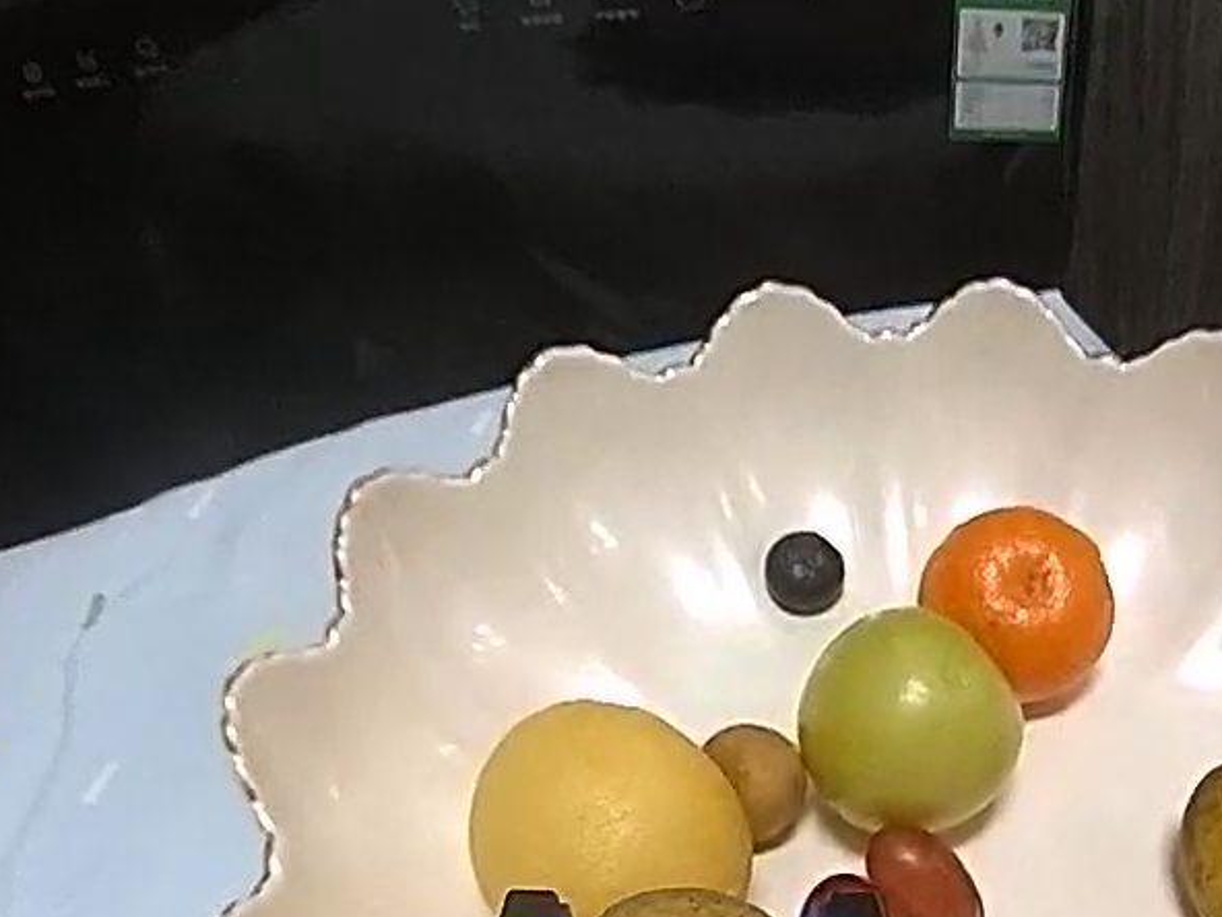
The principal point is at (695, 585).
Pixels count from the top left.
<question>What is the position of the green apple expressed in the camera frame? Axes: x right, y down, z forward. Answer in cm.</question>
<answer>(4.4, 2.3, 25.7)</answer>
